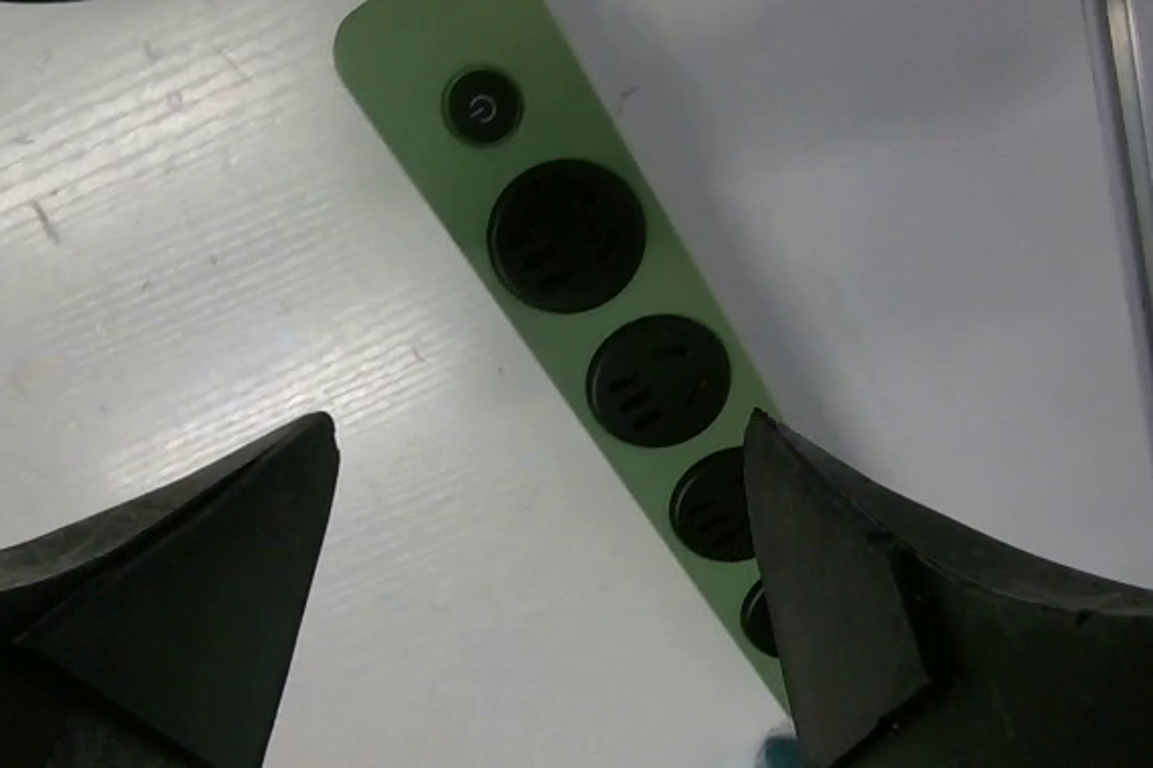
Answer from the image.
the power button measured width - 0.016 metres
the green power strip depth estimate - 0.166 metres
